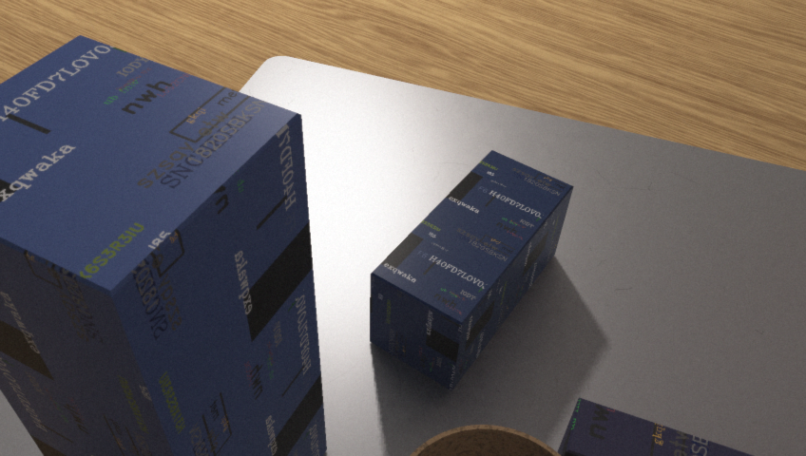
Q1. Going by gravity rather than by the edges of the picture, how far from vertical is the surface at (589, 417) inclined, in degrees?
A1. 90°.

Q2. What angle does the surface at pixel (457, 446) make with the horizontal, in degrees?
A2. 86°.

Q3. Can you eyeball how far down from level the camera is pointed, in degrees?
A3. 46°.

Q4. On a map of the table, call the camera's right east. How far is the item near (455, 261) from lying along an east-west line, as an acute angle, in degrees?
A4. 55°.

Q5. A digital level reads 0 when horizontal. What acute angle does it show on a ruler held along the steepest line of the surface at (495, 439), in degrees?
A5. 87°.

